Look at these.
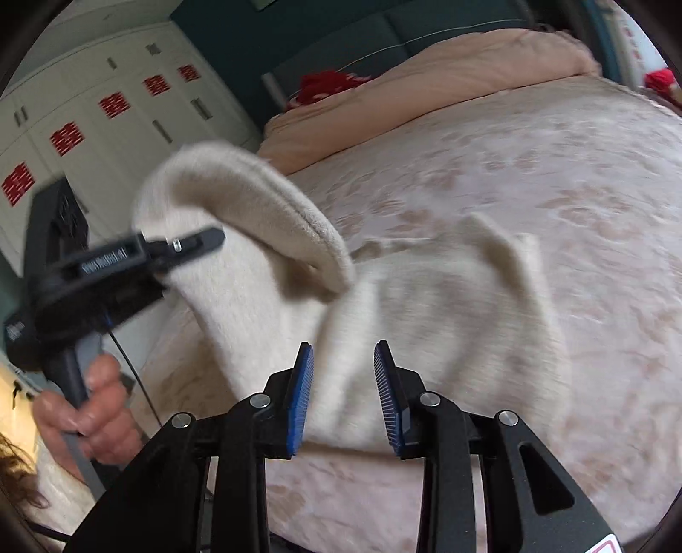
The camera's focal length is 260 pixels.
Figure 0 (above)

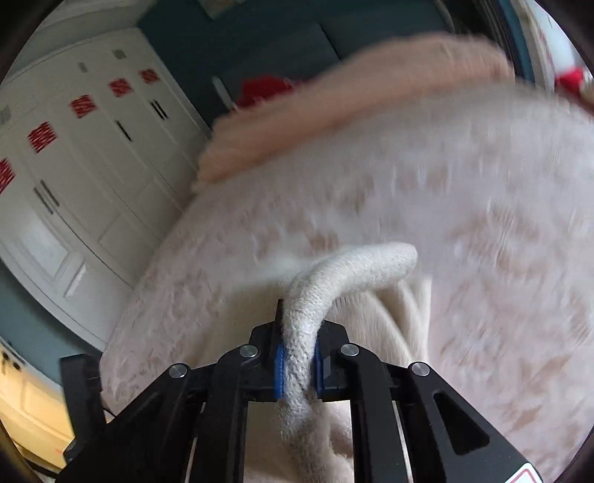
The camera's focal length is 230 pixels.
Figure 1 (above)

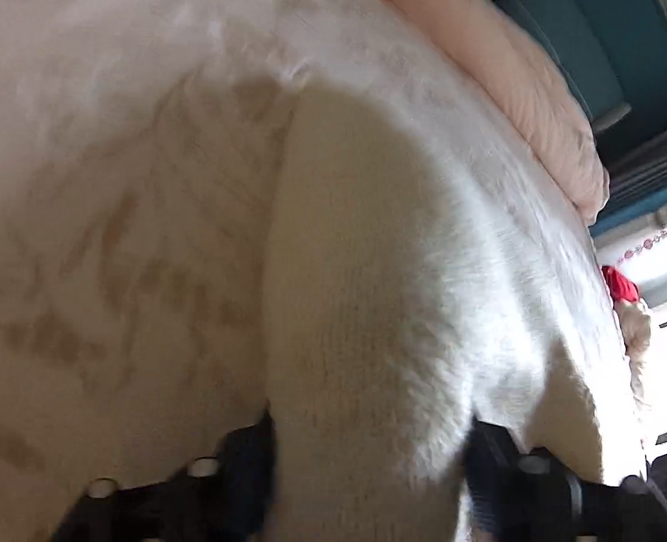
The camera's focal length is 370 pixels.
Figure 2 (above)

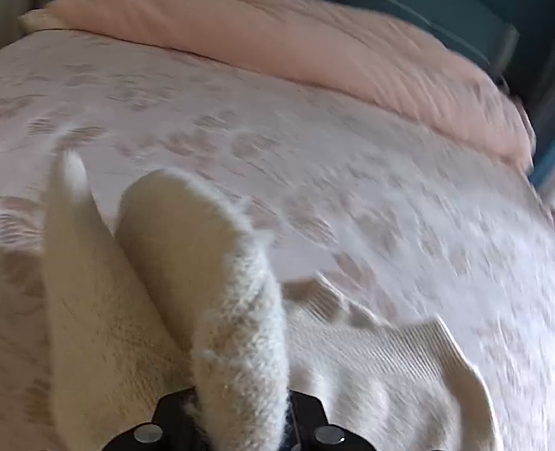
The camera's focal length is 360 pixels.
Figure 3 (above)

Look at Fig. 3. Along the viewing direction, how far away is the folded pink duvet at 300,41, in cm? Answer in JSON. {"result_cm": 82.2}
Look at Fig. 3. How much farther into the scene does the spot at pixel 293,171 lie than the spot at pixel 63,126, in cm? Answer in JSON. {"result_cm": 10.4}
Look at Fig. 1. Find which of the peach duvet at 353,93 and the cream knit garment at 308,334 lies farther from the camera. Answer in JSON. {"result": "peach duvet"}
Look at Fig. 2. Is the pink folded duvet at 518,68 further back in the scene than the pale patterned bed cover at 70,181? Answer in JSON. {"result": true}
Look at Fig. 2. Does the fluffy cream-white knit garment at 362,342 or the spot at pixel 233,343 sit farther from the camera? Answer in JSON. {"result": "spot at pixel 233,343"}
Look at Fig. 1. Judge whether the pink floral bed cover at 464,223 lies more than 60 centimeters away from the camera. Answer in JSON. {"result": false}
